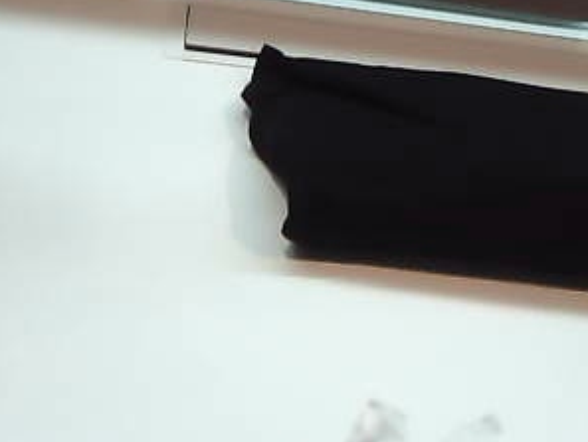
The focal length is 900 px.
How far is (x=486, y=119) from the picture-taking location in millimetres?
534

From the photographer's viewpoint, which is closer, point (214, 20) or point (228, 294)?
point (228, 294)

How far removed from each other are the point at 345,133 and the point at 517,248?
0.403ft

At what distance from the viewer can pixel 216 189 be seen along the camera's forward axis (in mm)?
469

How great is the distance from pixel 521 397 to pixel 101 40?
0.379 m

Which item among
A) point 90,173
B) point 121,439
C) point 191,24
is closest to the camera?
point 121,439

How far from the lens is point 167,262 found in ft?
1.351

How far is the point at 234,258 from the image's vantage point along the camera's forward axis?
0.420 metres

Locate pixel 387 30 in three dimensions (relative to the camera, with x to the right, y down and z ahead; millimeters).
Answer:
(74, -153, 710)

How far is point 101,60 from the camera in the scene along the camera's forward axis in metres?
0.582

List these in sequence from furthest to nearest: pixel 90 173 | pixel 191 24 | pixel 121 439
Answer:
pixel 191 24, pixel 90 173, pixel 121 439

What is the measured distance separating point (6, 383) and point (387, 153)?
0.784 feet

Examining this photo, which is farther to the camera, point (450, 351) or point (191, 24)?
point (191, 24)

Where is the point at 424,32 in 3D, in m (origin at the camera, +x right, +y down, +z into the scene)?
(0.106, -0.154, 0.720)

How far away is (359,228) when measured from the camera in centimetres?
43.8

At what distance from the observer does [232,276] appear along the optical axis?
16.05 inches

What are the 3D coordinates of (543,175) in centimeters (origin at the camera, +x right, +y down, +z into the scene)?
(13.6, -2.4, 48.0)

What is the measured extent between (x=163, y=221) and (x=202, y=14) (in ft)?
0.934

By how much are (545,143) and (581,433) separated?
0.671 ft

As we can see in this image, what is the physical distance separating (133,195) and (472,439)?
207 millimetres

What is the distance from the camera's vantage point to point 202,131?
52.0 centimetres

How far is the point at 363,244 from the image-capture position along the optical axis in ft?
1.428

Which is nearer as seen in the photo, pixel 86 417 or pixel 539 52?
pixel 86 417
